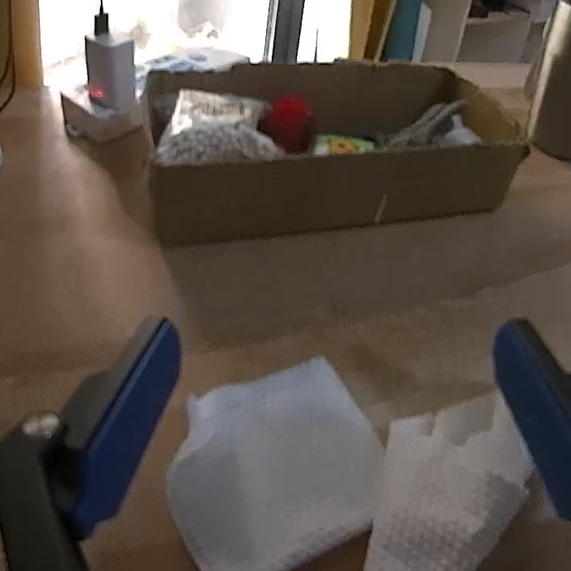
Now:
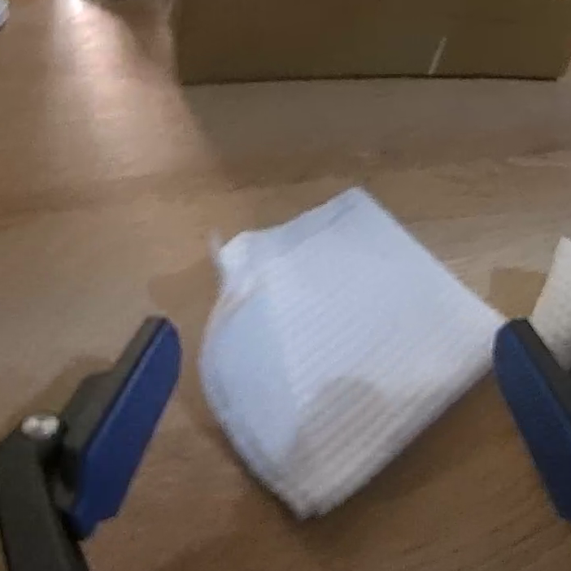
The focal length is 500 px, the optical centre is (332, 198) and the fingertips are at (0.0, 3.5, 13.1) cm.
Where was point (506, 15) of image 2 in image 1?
[441, 169]
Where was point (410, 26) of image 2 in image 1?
[355, 190]
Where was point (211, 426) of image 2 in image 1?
[172, 537]
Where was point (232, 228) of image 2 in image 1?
[205, 385]
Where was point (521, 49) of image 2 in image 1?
[458, 192]
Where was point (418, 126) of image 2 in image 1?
[363, 279]
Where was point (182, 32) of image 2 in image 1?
[159, 202]
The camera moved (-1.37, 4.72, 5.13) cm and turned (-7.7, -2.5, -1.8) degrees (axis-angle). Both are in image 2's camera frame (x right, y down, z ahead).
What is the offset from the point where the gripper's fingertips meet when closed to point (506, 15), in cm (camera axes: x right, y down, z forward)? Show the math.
Same point in image 1: (441, 169)
Lens distortion: too large to triangulate
Estimated depth ≈ 26.3 cm
Right of the camera ≈ 10.0 cm
Down from the camera ≈ -10.6 cm
From the fingertips = (right, down, depth) - fingertips = (10.0, -10.6, 26.3) - (0.0, 3.5, 13.1) = (10.0, -14.1, 13.2) cm
If I closed now, would that point be between the fingertips? no
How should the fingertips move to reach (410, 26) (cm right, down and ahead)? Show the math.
Same point in image 1: (355, 190)
Lens distortion: too large to triangulate
Estimated depth ≈ 25.7 cm
Right of the camera ≈ 4.2 cm
Down from the camera ≈ -9.3 cm
From the fingertips = (right, down, depth) - fingertips = (4.2, -9.3, 25.7) - (0.0, 3.5, 13.1) = (4.2, -12.8, 12.6) cm
If I closed now, would that point be between the fingertips? no
